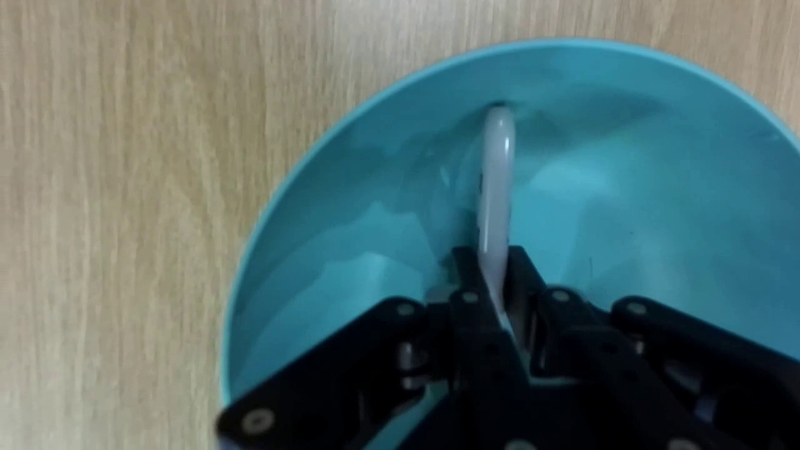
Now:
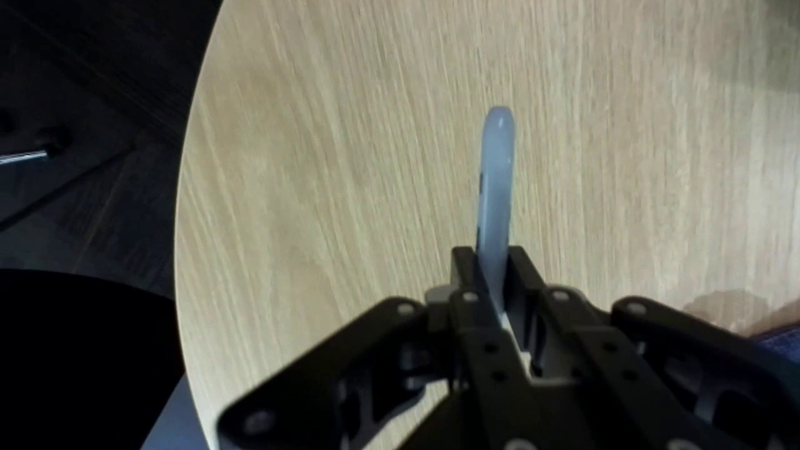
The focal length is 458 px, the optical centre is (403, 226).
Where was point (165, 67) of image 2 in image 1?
out of view
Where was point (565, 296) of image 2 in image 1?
on the gripper
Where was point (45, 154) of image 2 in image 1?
out of view
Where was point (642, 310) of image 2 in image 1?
on the gripper
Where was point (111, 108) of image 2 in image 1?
out of view
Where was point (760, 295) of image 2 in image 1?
out of view
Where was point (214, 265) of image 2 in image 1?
out of view
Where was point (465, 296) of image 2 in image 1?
on the gripper
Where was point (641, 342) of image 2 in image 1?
on the gripper
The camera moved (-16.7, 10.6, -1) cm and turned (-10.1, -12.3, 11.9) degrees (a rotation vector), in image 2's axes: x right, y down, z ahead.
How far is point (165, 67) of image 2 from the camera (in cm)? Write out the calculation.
In image 1: out of view, so can't triangulate
Depth ≈ 102.0 cm
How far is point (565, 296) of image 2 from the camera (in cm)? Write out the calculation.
In image 1: it moves with the camera, so can't triangulate
Depth ≈ 12.8 cm
